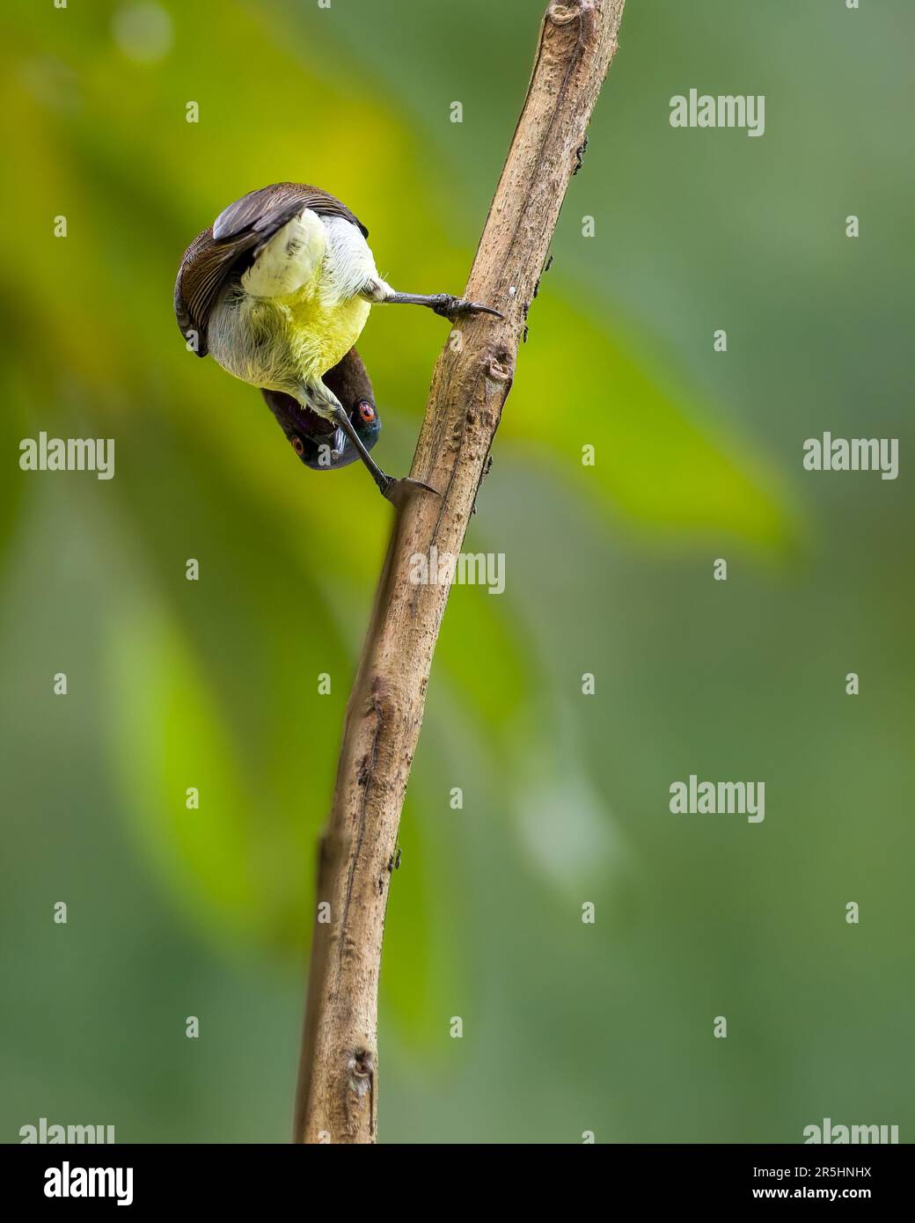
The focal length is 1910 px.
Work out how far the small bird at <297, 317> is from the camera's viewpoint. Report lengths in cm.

35.4 cm

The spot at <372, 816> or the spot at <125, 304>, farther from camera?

the spot at <125, 304>

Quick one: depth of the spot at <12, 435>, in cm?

32.5 cm

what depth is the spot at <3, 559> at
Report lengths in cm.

32.6 cm

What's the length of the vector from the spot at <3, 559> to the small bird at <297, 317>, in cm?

7.2 cm

